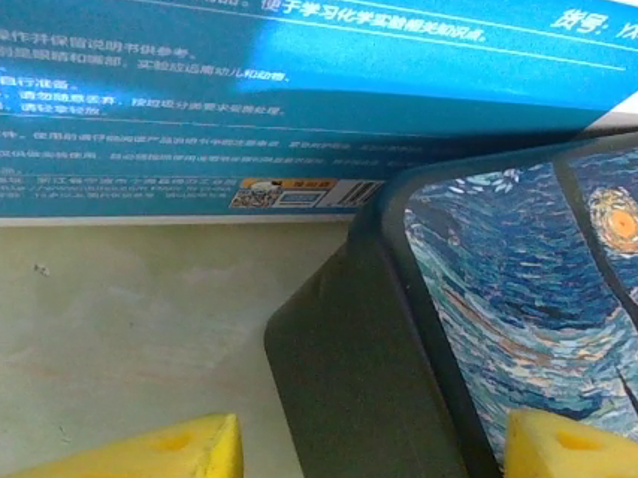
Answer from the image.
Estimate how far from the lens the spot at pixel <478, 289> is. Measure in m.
Maybe 0.10m.
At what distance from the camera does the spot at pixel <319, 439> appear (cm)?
Its depth is about 15cm.
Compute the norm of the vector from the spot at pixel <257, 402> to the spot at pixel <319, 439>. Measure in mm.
Somewhere around 27mm.
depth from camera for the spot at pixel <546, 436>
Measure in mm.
That's 79mm.
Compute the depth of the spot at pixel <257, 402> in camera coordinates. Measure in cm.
Around 17cm.
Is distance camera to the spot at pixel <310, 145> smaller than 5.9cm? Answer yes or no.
no
